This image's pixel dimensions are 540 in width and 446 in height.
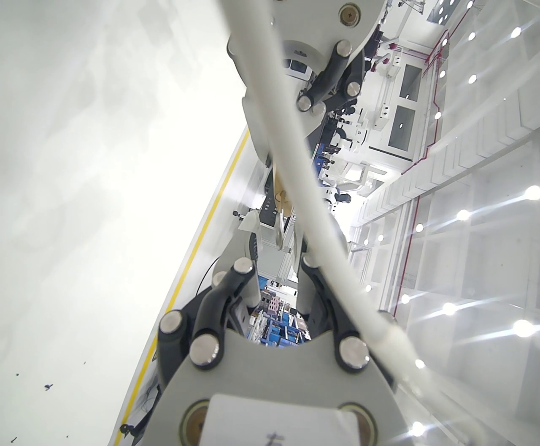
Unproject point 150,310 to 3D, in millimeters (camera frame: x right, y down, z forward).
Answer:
(-263, 192, 392)

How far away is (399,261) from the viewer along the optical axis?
17.183 ft

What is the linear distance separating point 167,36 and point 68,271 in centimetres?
30.4

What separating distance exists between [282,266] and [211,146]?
274.6 centimetres

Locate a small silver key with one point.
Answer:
(279, 229)

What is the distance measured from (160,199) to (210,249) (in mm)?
2148

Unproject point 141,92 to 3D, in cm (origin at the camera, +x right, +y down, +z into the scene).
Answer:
(-16.7, -14.8, 22.8)

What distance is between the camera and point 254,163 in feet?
9.214

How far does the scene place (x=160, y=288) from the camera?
0.402 metres

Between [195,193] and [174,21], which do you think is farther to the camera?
[195,193]

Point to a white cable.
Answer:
(304, 190)

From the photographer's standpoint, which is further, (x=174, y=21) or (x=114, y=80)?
(x=174, y=21)

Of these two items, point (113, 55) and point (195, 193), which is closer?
point (113, 55)

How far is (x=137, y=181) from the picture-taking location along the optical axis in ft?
0.878

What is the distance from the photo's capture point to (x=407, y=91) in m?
6.696

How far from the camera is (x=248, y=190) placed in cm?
295.4

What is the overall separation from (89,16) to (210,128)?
245 millimetres

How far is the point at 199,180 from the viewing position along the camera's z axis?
41.6 cm

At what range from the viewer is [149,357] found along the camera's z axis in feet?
5.787
